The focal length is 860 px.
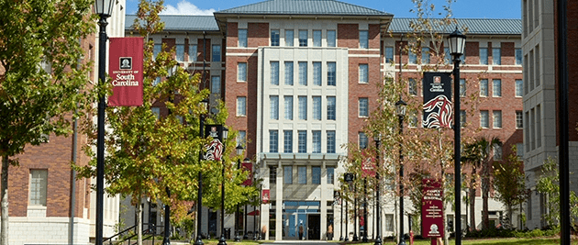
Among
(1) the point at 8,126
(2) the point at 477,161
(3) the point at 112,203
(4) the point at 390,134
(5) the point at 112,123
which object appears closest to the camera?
(1) the point at 8,126

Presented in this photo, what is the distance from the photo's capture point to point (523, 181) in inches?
2375

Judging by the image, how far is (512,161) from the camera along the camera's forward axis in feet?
230

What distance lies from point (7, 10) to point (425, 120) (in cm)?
1219

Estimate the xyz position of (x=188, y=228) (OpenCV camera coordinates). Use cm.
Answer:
(-727, 764, 6250)

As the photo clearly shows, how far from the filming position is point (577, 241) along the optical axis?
24973 mm

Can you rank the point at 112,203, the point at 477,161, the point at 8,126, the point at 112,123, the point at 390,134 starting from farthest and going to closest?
1. the point at 477,161
2. the point at 112,203
3. the point at 390,134
4. the point at 112,123
5. the point at 8,126

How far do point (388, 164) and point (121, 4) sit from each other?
62.3 feet

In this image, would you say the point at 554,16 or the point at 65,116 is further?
the point at 554,16

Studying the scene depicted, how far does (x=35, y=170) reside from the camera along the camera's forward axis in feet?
133

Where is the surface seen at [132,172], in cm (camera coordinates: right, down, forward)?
(-511, 162, 2819)

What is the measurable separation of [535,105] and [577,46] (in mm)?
5696

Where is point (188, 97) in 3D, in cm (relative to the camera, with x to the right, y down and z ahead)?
(-357, -88, 3054)

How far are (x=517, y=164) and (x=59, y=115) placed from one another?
5745 cm

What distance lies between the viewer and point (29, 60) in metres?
16.6

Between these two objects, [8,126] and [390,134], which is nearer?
[8,126]

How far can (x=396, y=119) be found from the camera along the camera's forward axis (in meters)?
39.4

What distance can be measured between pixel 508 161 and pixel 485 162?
110 inches

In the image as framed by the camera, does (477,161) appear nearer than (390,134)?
No

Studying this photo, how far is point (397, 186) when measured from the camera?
3728 centimetres

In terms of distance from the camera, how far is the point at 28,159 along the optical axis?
4005 cm

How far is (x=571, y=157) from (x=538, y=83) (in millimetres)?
6640

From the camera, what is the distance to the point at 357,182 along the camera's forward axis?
2272 inches
